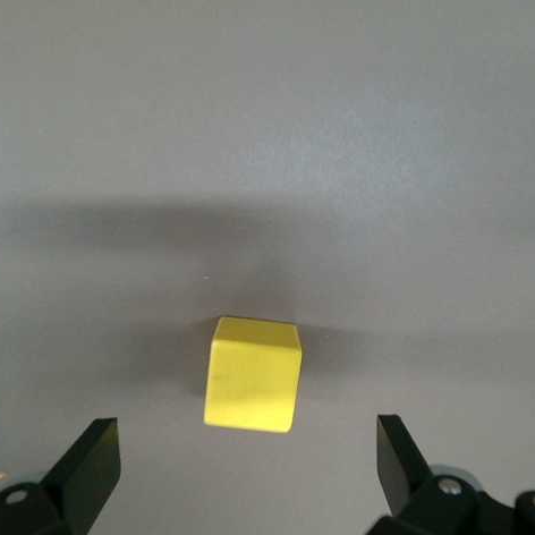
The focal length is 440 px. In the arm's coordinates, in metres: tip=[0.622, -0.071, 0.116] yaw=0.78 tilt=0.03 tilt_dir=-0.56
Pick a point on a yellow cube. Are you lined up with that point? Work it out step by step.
Yellow cube: pixel (251, 374)
Going straight down, the gripper lands at: (254, 356)
Error right in the picture ≈ -0.002 m
Error up in the picture ≈ -0.011 m
Picture right, in the arm's axes = (cos(yaw), sin(yaw)) = (cos(0.78), sin(0.78)) = (0.711, 0.703)
Picture up, in the arm's axes = (-sin(yaw), cos(yaw)) = (-0.703, 0.711)
Move = error right × picture right + error up × picture up = -0.002 × (0.711, 0.703) + (-0.011) × (-0.703, 0.711) = (0.006, -0.009) m
Target = tip + move = (0.622, -0.071) + (0.006, -0.009) = (0.628, -0.080) m
Length of the move = √(0.006² + (-0.009)²) = 0.011 m
Lined up (within 0.02 m)? 0.011 < 0.02, so yes
